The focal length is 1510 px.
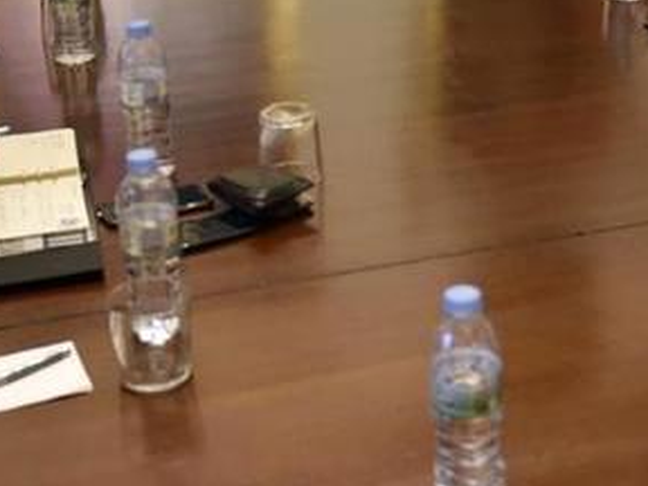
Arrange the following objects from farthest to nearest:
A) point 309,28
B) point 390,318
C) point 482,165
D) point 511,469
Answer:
point 309,28, point 482,165, point 390,318, point 511,469

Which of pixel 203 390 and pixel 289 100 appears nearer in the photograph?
pixel 203 390

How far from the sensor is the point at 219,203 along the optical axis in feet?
6.20

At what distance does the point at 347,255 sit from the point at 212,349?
0.79 feet

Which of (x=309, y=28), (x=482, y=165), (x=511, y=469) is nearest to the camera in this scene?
(x=511, y=469)

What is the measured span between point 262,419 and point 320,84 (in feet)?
2.96

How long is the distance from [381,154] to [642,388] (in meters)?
0.67

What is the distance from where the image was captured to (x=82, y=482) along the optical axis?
4.58 feet

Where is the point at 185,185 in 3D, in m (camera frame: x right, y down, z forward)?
(-0.17, -0.07, 1.94)

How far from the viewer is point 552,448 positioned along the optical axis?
1370 mm

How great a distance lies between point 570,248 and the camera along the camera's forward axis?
5.64 ft

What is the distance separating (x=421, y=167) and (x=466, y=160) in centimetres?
6

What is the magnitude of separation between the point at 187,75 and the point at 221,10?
321mm

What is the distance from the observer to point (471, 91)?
220cm

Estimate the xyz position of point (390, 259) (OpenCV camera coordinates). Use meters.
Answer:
(0.08, 0.02, 1.73)

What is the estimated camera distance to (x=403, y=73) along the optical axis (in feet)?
7.49

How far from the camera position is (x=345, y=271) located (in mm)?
1717

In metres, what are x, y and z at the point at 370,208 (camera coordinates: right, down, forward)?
(0.06, -0.04, 1.86)

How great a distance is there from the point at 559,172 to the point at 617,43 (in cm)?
50

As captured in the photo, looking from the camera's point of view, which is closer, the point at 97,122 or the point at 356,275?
the point at 356,275

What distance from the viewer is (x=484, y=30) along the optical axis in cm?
243

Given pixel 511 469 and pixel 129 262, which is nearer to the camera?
pixel 511 469

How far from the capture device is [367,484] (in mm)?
1345
